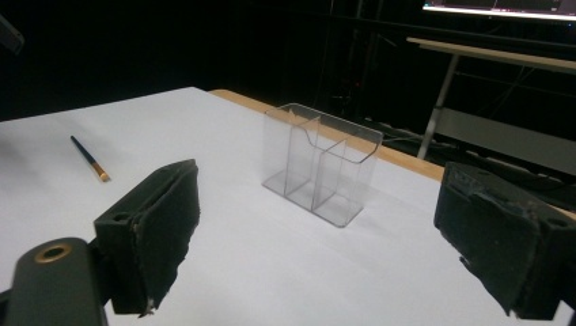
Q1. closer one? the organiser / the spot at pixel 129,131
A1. the organiser

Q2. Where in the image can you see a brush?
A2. 88,159

